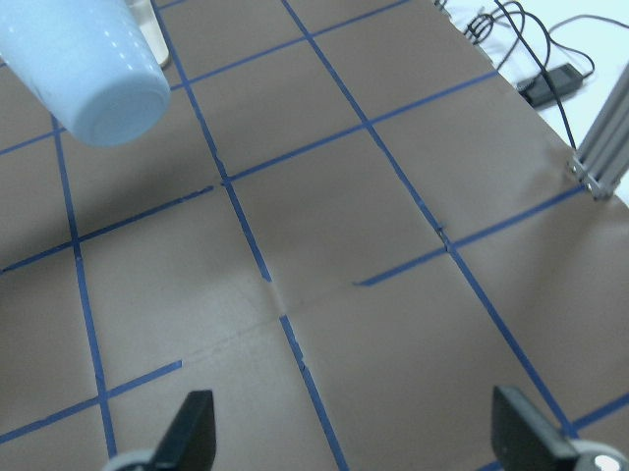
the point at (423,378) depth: 0.529 meters
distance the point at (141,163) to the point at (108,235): 0.134 meters
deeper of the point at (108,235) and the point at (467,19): the point at (467,19)
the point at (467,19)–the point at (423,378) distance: 0.710 meters
